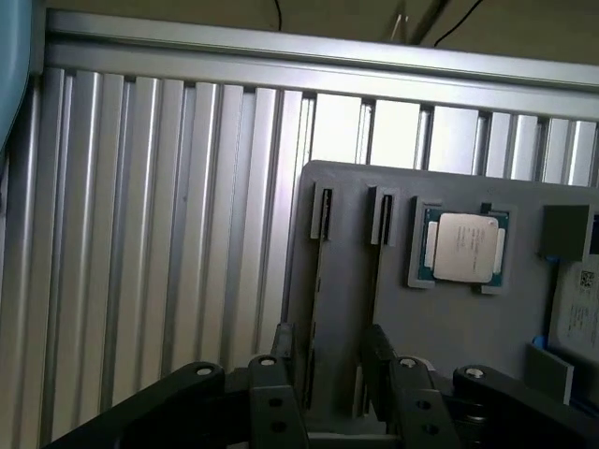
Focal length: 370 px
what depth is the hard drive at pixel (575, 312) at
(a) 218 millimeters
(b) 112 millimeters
(a) 218 millimeters
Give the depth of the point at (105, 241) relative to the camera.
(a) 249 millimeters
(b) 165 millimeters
(a) 249 millimeters
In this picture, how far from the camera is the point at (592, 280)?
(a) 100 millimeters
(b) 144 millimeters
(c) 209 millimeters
(c) 209 millimeters
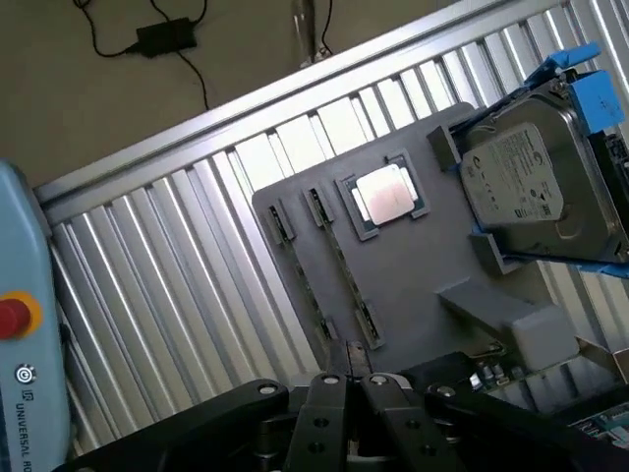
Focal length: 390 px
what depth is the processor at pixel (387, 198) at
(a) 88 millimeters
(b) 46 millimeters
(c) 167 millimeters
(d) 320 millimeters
(d) 320 millimeters
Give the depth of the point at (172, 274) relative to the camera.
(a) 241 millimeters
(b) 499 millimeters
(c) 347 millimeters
(c) 347 millimeters
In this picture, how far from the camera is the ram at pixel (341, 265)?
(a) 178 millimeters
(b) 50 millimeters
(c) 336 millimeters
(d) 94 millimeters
(c) 336 millimeters
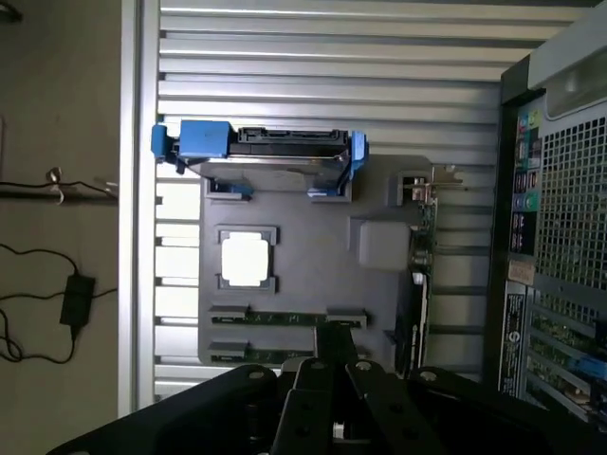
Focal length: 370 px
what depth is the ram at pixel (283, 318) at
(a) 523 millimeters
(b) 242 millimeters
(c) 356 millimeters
(c) 356 millimeters
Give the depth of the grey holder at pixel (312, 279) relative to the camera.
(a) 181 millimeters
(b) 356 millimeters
(b) 356 millimeters
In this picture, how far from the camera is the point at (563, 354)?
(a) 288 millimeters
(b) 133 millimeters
(a) 288 millimeters
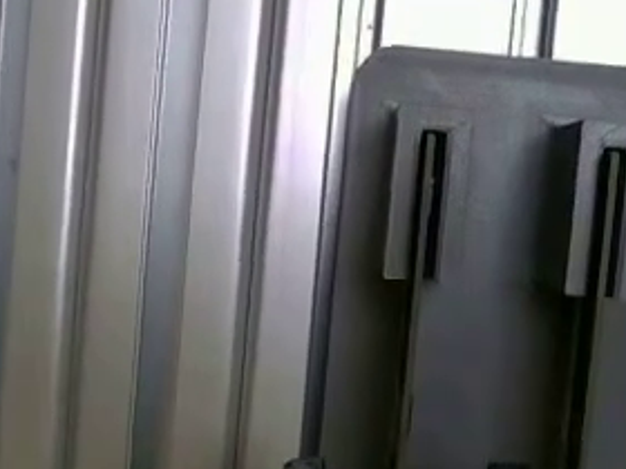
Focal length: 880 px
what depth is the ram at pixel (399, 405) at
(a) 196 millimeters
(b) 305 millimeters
(a) 196 millimeters
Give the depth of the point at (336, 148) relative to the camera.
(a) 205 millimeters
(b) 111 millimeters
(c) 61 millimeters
(a) 205 millimeters
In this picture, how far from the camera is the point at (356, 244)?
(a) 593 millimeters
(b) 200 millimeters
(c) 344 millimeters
(b) 200 millimeters
